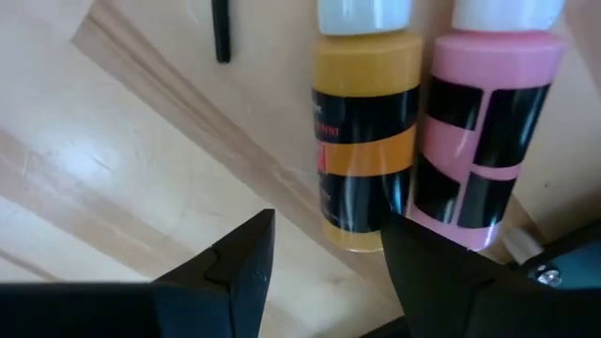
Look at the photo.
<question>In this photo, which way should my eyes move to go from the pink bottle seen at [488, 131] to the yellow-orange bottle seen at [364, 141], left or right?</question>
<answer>left</answer>
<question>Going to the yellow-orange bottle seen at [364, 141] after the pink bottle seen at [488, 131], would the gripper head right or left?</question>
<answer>left</answer>
